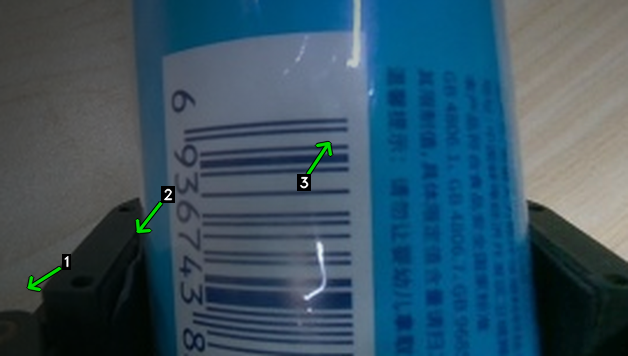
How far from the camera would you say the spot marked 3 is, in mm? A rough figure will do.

59

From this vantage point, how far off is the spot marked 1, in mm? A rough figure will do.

95

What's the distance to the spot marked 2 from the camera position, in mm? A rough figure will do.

78

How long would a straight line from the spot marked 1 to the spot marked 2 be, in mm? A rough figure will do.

36

